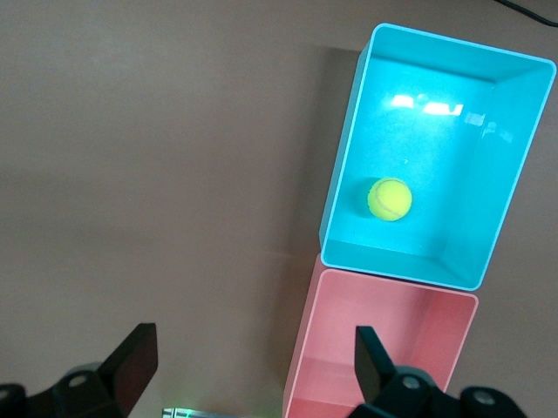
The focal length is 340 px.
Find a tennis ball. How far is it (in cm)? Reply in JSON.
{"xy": [390, 198], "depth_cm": 49.4}
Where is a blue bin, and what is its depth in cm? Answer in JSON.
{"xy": [445, 111], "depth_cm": 52.8}
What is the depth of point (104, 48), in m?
0.497
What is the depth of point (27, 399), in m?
0.104
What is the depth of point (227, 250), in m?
0.572
